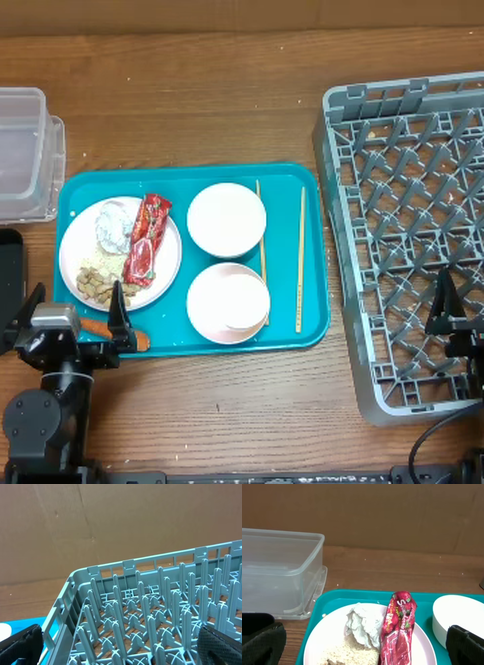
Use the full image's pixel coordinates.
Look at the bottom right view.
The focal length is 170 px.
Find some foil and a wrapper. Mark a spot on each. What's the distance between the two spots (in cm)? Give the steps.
Foil: at (363, 626), depth: about 25.9 cm
Wrapper: at (397, 628), depth: about 25.0 cm
Difference in the image plane: about 5.0 cm
Depth difference = 25.9 - 25.0 = 0.9 cm
Straight-line distance = sqrt(difference in the image plane^2 + depth difference^2) = sqrt(5.0^2 + 0.9^2) = 5.1 cm
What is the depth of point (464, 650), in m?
0.079
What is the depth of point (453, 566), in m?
0.540
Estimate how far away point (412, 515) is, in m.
0.562
